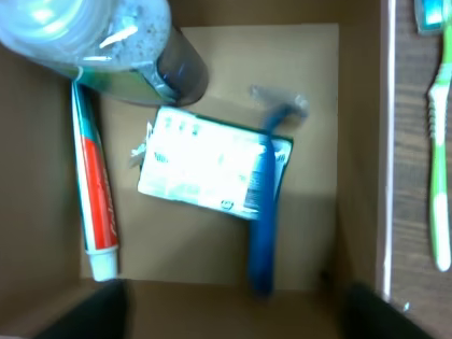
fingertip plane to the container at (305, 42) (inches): 7.2
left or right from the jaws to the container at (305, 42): right
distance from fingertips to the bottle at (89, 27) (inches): 4.3
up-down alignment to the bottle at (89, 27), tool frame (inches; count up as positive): 2.6
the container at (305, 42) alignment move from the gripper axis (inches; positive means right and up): 2.0, 2.1
